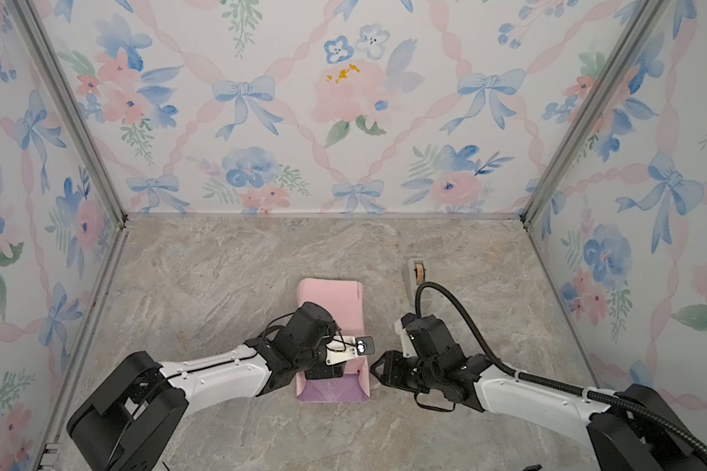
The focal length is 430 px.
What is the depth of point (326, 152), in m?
1.127
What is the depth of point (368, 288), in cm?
109.0
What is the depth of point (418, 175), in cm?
118.4
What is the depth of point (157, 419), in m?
0.494
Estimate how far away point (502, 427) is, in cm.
86.7
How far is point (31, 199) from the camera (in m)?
0.878
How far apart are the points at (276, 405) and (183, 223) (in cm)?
60.8
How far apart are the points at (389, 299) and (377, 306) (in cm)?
4.0
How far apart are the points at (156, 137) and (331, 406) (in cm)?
77.6
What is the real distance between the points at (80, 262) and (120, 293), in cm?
13.2
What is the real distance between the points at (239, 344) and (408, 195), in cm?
64.9
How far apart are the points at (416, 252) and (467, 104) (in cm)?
38.9
